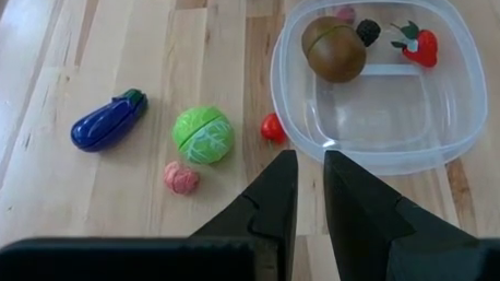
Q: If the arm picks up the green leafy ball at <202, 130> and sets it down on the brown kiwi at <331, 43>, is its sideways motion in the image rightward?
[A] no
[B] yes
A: B
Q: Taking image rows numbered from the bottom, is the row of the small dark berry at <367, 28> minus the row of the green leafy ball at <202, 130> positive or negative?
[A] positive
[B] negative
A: A
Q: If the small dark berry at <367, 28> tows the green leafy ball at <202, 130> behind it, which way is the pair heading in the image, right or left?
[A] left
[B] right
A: B
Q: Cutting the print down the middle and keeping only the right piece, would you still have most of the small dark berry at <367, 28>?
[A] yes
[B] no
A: A
